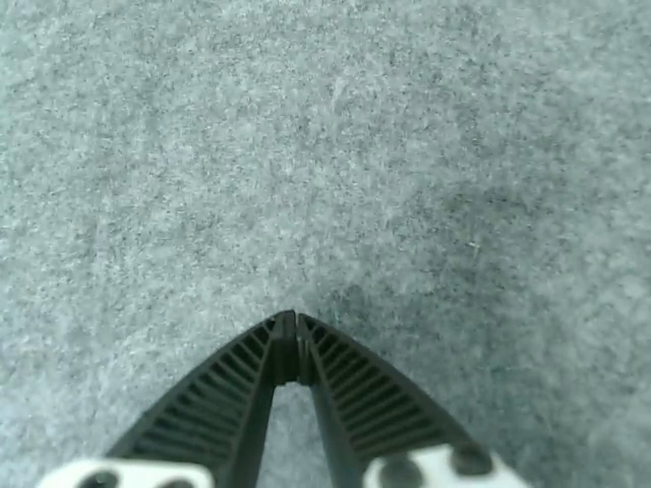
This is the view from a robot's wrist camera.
Measured from the camera, is the spot at pixel (278, 104) farther than the spot at pixel (548, 254)? Yes or no?
yes

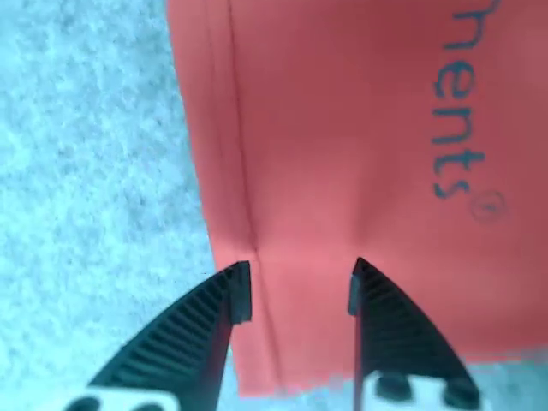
Measured from the camera, is the spot at pixel (454, 381) farther than the spot at pixel (271, 230)? Yes or no?
no

